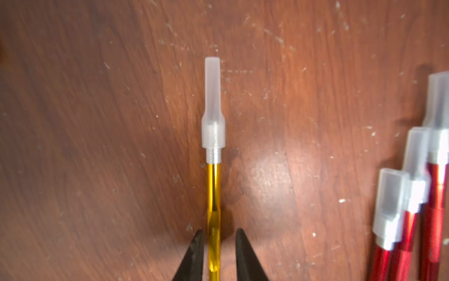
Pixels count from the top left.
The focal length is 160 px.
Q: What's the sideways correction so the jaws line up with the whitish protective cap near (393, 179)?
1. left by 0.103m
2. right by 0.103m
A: 2
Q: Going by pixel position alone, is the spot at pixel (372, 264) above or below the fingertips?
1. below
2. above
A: 1
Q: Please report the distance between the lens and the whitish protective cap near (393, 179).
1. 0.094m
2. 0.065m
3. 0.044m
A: 1
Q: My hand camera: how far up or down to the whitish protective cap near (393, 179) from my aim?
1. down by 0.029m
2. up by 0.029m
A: 2
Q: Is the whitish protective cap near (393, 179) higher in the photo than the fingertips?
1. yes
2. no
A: 1
